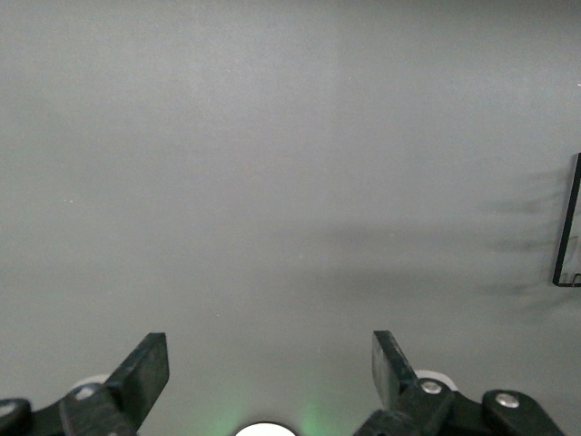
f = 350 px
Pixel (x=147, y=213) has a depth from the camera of 58.2 centimeters.
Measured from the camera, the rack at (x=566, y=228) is 58.1 centimeters away.
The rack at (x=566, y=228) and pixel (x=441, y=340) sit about 28.1 centimeters from each other.
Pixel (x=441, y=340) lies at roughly 63.4 centimeters from the camera.
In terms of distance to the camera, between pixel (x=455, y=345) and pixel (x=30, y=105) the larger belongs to pixel (x=455, y=345).
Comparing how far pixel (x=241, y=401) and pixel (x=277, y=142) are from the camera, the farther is pixel (x=241, y=401).
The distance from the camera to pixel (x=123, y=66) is 52.6 centimeters.
